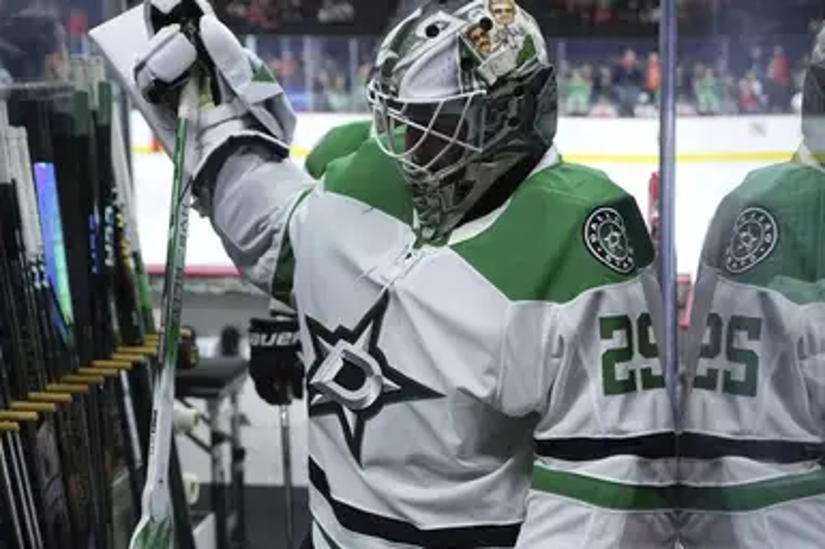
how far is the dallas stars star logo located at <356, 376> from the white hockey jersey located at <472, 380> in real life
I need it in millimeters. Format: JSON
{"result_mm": 178}
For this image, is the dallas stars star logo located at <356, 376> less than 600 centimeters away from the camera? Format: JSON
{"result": true}
